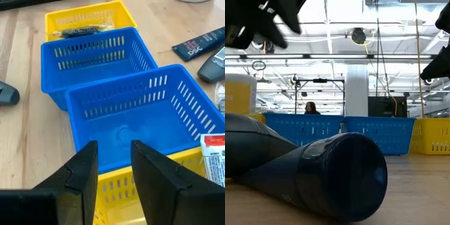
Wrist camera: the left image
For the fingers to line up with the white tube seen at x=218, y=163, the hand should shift 9.6 cm right.
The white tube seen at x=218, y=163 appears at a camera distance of 17.2 cm.
